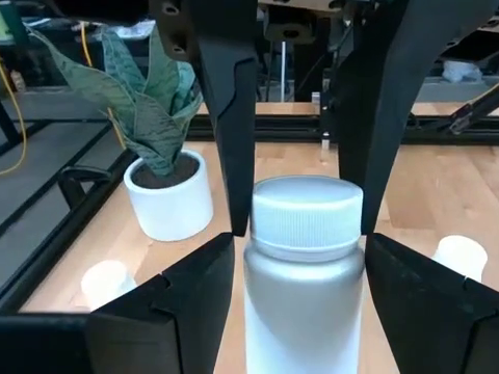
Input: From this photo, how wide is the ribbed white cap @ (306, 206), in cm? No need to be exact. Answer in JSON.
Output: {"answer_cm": 3}
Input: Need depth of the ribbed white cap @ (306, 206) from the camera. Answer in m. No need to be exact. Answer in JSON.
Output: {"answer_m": 0.10}
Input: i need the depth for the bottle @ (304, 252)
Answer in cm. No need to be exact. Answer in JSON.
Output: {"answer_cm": 10}
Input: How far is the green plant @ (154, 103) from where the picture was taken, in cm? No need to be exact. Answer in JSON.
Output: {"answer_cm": 29}
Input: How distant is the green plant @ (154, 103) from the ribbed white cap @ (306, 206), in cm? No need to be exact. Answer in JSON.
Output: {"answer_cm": 24}
